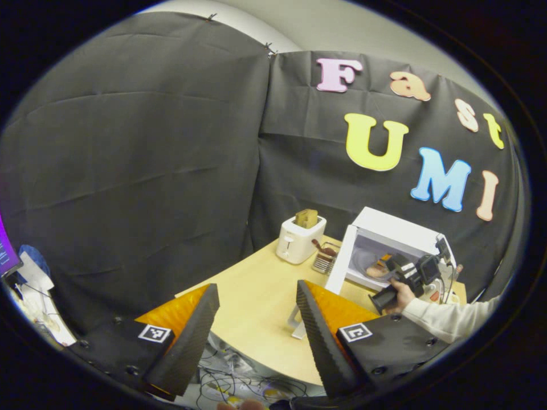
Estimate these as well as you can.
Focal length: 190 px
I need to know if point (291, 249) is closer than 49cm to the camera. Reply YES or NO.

NO

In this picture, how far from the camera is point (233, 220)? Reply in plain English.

Estimated at 105.3cm.

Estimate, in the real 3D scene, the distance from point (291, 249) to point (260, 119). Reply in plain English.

Straight line: 87.2cm.

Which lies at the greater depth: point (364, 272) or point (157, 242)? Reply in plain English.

Point (157, 242) is deeper.

